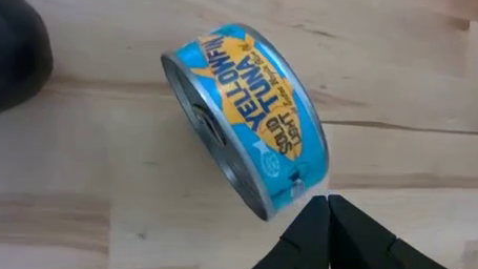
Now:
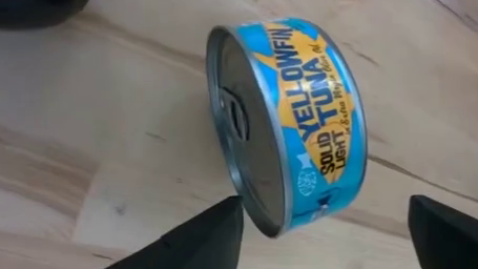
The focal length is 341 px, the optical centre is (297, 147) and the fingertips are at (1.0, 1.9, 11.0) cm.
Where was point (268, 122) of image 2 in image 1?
[219, 124]
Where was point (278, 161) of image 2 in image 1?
[238, 154]
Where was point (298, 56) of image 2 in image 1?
[231, 59]
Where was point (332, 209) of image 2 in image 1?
[309, 182]
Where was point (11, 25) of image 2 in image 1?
out of view
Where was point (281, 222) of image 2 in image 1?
[264, 205]
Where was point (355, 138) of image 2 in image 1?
[302, 114]
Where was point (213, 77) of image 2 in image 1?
[183, 96]
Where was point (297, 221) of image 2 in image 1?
[279, 200]
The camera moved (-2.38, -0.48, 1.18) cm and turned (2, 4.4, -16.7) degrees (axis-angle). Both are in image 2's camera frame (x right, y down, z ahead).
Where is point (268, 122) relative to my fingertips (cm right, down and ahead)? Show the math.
Same point in image 1: (219, 124)
Lens distortion: small
Without the rotation = (219, 124) rotated by (-2, -4.4, 16.7) degrees = (200, 110)
Parallax in x = 200 - 268 = -68 px
Pixels from centre = 200 - 297 = -97 px
Depth = (focal length * move right - pixels from centre * move ahead) / parallax = (341 * (-2.38) - (-97) * 1.18) / (-68) = (-811.58 - (-114.46)) / (-68) = -697.12 / (-68) = 10.3 cm
Right of the camera = (x - centre x) * depth / focal length = (268 - 297) * 10.3 / 341 = -0.9 cm
Down from the camera = (y - centre y) * depth / focal length = (122 - 147) * 10.3 / 341 = -0.8 cm
Offset = (right, down, depth) - fingertips = (-0.9, -0.8, 10.3) - (1.0, 1.9, 11.0) = (-1.9, -2.7, -0.7) cm
Is that point where the fingertips would close? no
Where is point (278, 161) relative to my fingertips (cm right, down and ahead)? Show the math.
Same point in image 1: (238, 154)
Lens distortion: small
Without the rotation = (238, 154) rotated by (-2, -4.4, 16.7) degrees = (210, 145)
Parallax in x = 210 - 278 = -68 px
Pixels from centre = 210 - 297 = -87 px
Depth = (focal length * move right - pixels from centre * move ahead) / parallax = (341 * (-2.38) - (-87) * 1.18) / (-68) = (-811.58 - (-102.66)) / (-68) = -708.92 / (-68) = 10.4 cm
Right of the camera = (x - centre x) * depth / focal length = (278 - 297) * 10.4 / 341 = -0.6 cm
Down from the camera = (y - centre y) * depth / focal length = (161 - 147) * 10.4 / 341 = 0.4 cm
Offset = (right, down, depth) - fingertips = (-0.6, 0.4, 10.4) - (1.0, 1.9, 11.0) = (-1.6, -1.5, -0.6) cm
Is that point where the fingertips would close? maybe
